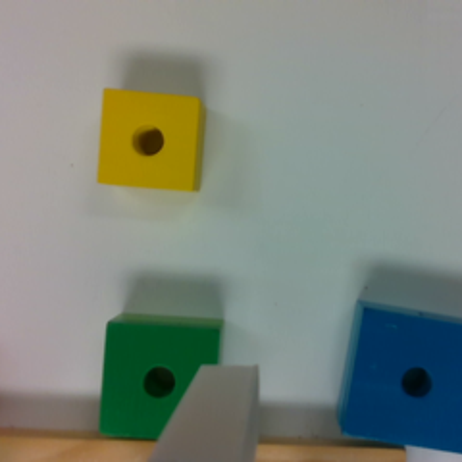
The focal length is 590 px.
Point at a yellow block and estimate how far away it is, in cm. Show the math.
Location: (151, 129)
Edges: (100, 136), (200, 143)
Size in pixels = √((200 - 100)² + (143 - 136)²) = 100 px
Real size ≈ 5.1 cm
Distance = focal length × real size / size in pixels = 590 × 5.1 / 100 = 30.1 cm
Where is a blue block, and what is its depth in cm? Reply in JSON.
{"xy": [416, 362], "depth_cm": 31.5}
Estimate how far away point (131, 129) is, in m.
0.310
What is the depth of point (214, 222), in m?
0.340
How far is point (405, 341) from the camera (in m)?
0.314
